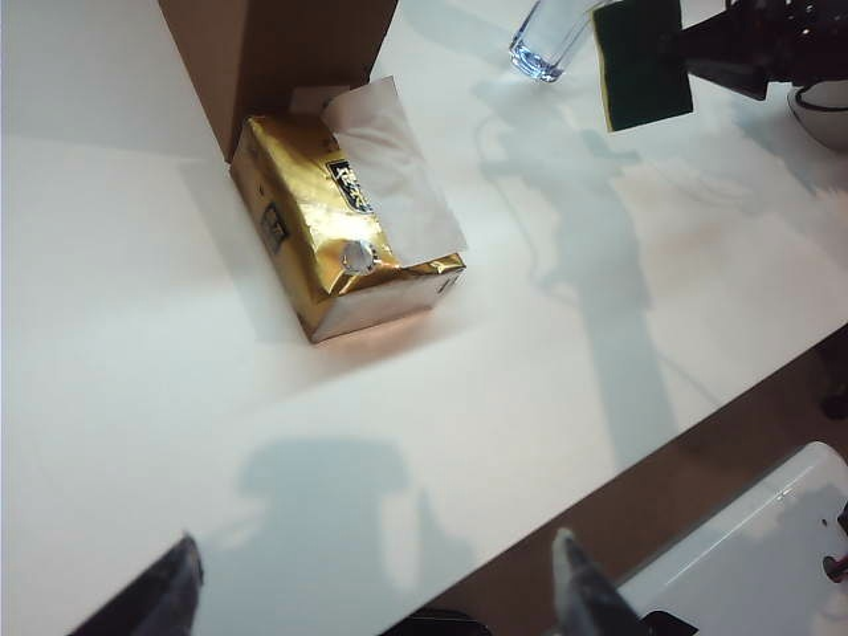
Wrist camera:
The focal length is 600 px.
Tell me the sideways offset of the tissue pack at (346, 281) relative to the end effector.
left by 44 mm

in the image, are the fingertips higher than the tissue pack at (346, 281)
no

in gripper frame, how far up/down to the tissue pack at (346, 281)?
down by 68 mm

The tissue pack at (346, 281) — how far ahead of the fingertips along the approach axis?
approximately 245 mm

